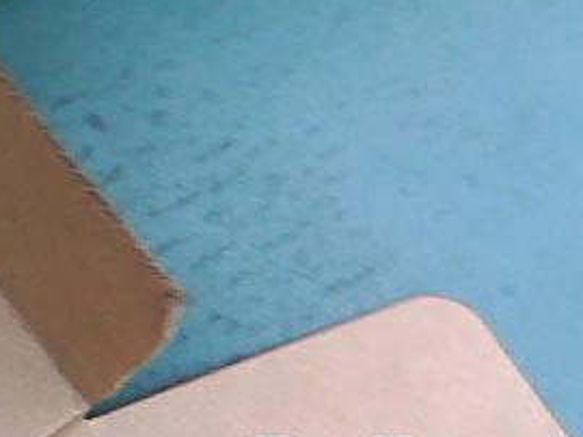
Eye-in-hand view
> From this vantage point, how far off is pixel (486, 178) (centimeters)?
Approximately 29.6 cm.
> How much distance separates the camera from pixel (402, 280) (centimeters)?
Approximately 28.9 cm.
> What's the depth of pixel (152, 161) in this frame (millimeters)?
Approximately 278 mm.
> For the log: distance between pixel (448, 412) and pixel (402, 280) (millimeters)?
Approximately 38 mm.
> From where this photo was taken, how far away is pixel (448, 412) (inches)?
Approximately 11.3 in.
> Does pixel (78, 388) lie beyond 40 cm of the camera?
No.
